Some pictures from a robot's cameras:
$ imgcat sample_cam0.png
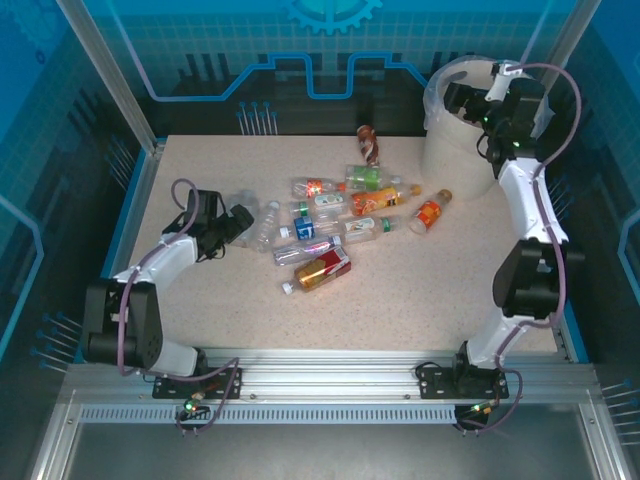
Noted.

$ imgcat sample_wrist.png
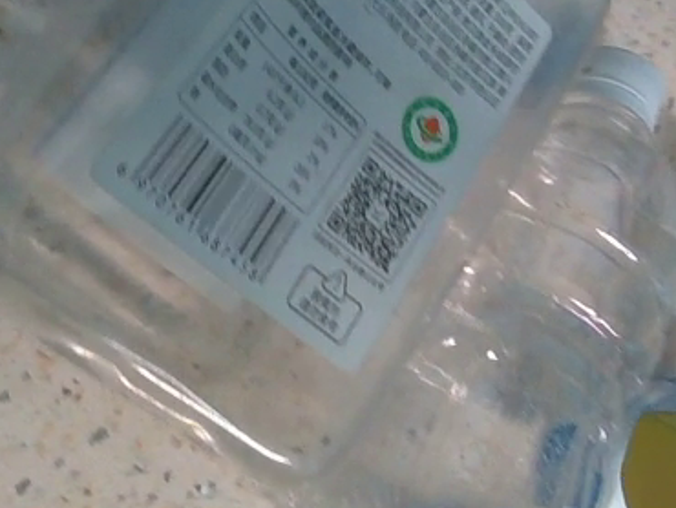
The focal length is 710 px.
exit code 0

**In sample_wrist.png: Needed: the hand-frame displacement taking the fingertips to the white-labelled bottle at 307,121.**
It needs 6 millimeters to the right, 26 millimeters up and 49 millimeters forward.

